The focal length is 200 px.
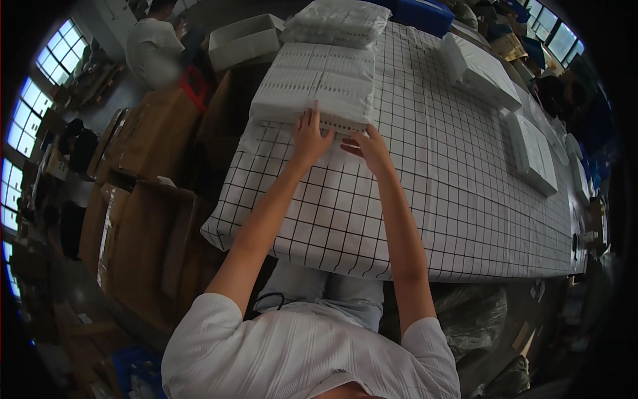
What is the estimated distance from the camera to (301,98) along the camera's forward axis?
46.7 centimetres

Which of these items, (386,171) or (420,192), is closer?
(386,171)

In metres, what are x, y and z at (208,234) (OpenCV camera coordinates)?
(-0.281, 0.078, 0.494)

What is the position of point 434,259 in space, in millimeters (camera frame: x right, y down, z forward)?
(306, 136, 435)

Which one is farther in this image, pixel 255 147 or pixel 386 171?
pixel 255 147

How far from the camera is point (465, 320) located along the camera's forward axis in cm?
48.1

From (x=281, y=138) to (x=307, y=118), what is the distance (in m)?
0.12

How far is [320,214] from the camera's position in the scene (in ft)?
1.56

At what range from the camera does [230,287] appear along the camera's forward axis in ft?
0.89

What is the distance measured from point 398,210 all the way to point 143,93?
55.43 inches

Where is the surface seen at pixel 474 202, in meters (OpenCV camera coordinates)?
(0.475, -0.011, 0.463)

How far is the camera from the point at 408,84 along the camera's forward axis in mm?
560

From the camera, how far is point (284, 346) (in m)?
0.21

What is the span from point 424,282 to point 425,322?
89 mm

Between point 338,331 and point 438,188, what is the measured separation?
1.436 feet

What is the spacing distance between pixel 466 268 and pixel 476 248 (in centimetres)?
6.7

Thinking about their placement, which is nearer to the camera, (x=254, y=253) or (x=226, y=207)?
(x=254, y=253)

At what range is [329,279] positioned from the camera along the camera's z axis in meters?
0.56

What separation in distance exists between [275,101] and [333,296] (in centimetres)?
55.1

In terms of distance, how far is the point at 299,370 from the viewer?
0.562 ft

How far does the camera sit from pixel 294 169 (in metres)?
0.40
